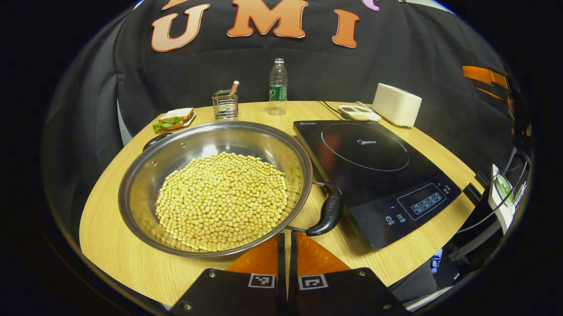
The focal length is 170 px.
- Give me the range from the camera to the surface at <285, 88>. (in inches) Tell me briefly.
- The distance between the lens and the surface at <285, 88> is 20.1 inches.
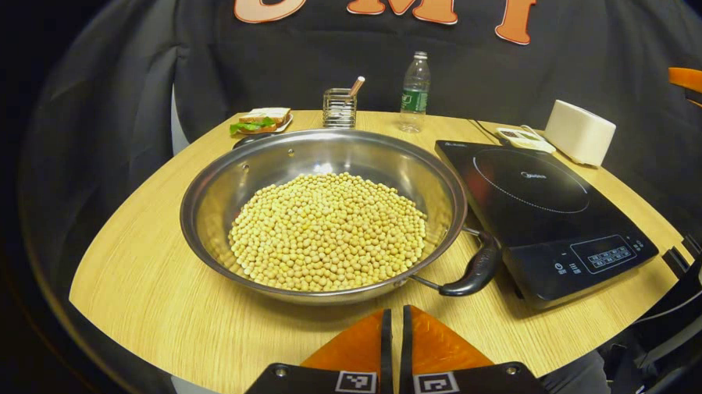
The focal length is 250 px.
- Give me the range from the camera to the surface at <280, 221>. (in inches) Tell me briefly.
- The distance between the lens and the surface at <280, 221> is 10.6 inches.
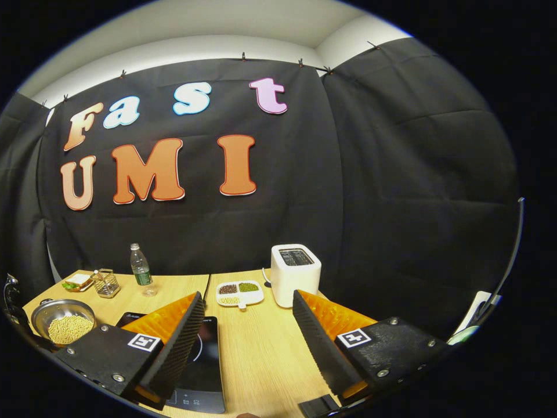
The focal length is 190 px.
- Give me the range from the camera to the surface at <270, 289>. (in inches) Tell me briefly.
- The distance between the lens and the surface at <270, 289> is 25.0 inches.
